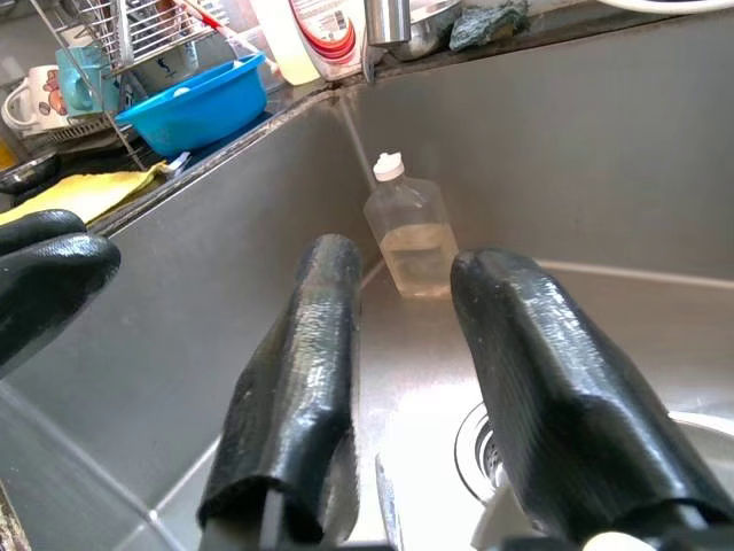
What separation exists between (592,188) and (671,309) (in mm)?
122

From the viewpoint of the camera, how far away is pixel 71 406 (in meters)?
0.350

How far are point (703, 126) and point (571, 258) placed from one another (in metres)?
0.166

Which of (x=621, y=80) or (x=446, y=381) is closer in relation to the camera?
(x=621, y=80)

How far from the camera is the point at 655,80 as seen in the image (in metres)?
0.314

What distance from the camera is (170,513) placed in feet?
1.326

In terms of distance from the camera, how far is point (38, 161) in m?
0.666

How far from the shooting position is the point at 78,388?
35.1cm

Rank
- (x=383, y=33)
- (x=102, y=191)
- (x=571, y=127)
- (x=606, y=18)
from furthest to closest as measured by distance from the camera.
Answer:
1. (x=102, y=191)
2. (x=571, y=127)
3. (x=606, y=18)
4. (x=383, y=33)

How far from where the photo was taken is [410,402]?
16.36 inches

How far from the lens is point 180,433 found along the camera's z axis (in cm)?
41.9

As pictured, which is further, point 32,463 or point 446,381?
point 446,381

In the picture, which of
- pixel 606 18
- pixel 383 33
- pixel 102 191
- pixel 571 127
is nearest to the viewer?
pixel 383 33

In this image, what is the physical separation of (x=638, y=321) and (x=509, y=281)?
378mm

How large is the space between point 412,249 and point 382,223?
45 mm

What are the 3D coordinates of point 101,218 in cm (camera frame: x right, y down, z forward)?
(-21.8, -4.2, 37.4)

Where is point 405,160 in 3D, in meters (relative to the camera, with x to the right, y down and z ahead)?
(0.042, -0.119, 0.501)

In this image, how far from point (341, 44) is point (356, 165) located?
13.0cm

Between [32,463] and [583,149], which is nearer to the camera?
[32,463]

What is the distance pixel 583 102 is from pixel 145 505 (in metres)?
0.501

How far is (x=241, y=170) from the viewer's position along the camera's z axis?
1.411 ft

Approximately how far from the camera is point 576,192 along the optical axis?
404mm

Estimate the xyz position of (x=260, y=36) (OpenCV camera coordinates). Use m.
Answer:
(-0.134, -0.295, 0.576)
